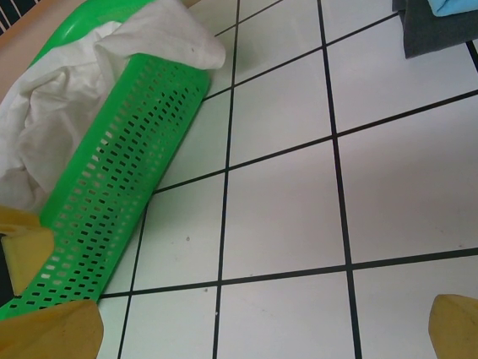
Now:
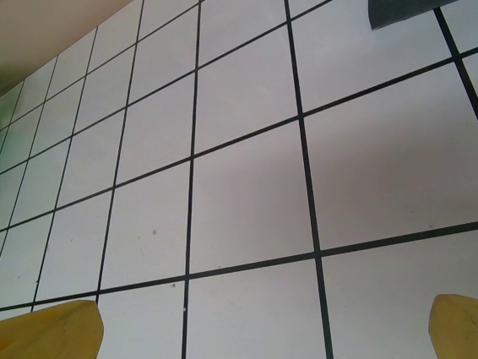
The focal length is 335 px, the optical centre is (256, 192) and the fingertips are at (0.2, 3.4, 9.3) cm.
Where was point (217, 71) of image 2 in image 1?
[253, 89]
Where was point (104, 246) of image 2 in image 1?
[138, 249]
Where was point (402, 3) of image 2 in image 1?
[436, 36]
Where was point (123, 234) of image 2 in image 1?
[158, 238]
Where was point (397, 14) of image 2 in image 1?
[431, 45]
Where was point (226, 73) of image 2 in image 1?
[262, 91]
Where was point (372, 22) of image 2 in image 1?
[407, 51]
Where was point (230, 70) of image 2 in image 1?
[265, 89]
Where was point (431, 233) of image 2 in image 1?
[461, 253]
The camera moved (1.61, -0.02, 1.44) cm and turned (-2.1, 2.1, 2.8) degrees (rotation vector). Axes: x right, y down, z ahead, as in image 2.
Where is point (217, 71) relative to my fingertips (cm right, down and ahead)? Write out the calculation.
In image 1: (253, 89)
Lens distortion: small
Corrected for the turn = (253, 89) rotated by (2.1, -2.1, -2.8) degrees = (235, 76)
Parallax in x = 235 − 217 = 18 px
Pixels from centre = 235 − 256 = -21 px
Depth = (focal length × move right − pixels from centre × move ahead) / parallax = (335 × 1.61 − (-21) × 1.44) / 18 = (539.35 − (-30.24)) / 18 = 569.59 / 18 = 31.6 cm
Right of the camera = (x − centre x) × depth / focal length = (217 − 256) × 31.6 / 335 = -3.7 cm
Down from the camera = (y − centre y) × depth / focal length = (71 − 192) × 31.6 / 335 = -11.4 cm
From the fingertips = (right, down, depth) − fingertips = (-3.7, -11.4, 31.6) − (0.2, 3.4, 9.3) = (-3.9, -14.8, 22.3) cm
Between the fingers? no
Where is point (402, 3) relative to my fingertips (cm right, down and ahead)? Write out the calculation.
In image 1: (436, 36)
Lens distortion: small, but the point shifts too little to triangulate reliably
Depth by eye ≈ 21.4 cm
Right of the camera ≈ 9.5 cm
Down from the camera ≈ -12.2 cm
From the fingertips = (right, down, depth) − fingertips = (9.5, -12.2, 21.4) − (0.2, 3.4, 9.3) = (9.3, -15.6, 12.1) cm
Between the fingers? no
